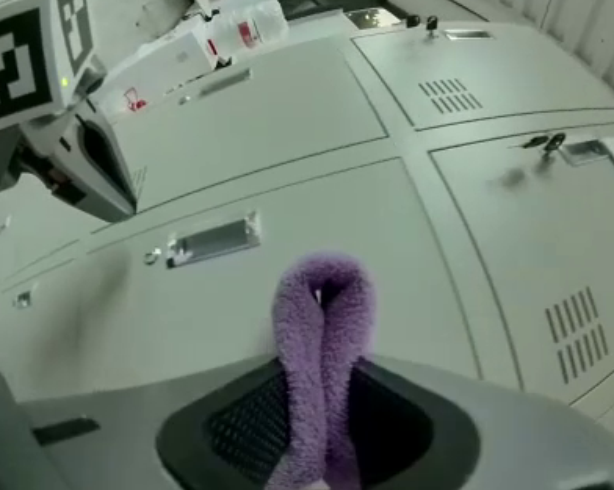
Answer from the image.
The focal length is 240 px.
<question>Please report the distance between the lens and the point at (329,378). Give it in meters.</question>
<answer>0.086 meters</answer>
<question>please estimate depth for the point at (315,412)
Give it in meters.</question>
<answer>0.081 meters</answer>
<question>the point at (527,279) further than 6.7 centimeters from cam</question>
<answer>yes</answer>
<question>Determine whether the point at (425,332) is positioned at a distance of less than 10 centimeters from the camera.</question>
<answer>no</answer>
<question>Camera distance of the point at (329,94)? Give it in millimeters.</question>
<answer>270 millimeters</answer>
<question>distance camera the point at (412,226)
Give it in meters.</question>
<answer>0.187 meters</answer>
